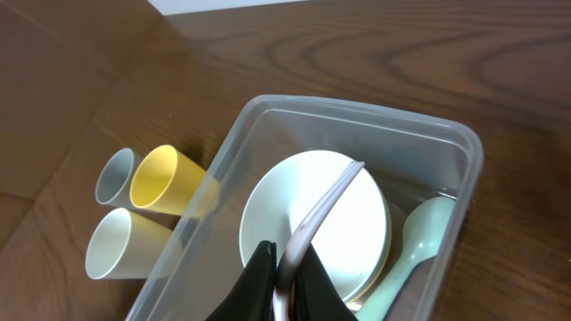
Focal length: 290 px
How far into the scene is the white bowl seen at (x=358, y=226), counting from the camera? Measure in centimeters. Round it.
21 cm
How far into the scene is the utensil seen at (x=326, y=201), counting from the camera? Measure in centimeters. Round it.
10 cm
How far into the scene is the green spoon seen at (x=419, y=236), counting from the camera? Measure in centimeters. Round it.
22 cm
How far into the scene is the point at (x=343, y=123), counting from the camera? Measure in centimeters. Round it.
20 cm
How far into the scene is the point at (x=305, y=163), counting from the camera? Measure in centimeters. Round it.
24 cm
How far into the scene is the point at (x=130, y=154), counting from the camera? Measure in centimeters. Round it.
38 cm
